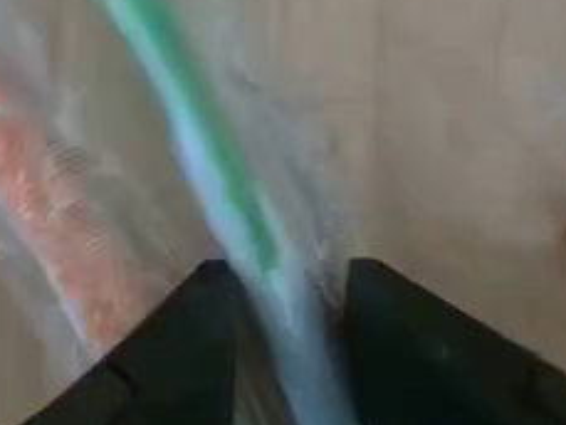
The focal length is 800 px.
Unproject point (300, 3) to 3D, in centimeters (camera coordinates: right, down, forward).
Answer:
(0.2, -3.0, 11.4)

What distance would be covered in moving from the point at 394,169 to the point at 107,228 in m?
0.042

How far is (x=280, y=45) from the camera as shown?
11.5 centimetres

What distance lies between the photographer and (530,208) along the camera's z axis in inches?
4.42

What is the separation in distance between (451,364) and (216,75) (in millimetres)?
58

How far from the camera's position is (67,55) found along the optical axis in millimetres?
117

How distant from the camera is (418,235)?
0.372ft

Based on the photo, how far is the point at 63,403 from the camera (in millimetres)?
65

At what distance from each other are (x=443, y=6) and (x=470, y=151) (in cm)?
2.1

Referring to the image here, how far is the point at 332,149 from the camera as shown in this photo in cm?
11.4

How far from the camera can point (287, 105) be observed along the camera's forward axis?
115 millimetres

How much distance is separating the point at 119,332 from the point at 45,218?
0.066 ft

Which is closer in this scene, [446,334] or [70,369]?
[446,334]

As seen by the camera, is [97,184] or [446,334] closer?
[446,334]

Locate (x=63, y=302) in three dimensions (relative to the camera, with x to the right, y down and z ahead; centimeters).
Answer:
(-3.3, 1.3, 11.7)

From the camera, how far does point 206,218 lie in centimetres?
11.6

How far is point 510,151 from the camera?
113 mm

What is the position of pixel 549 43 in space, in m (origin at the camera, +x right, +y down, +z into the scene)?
(0.036, -0.023, 0.112)

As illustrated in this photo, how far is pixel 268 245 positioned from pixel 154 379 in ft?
0.148
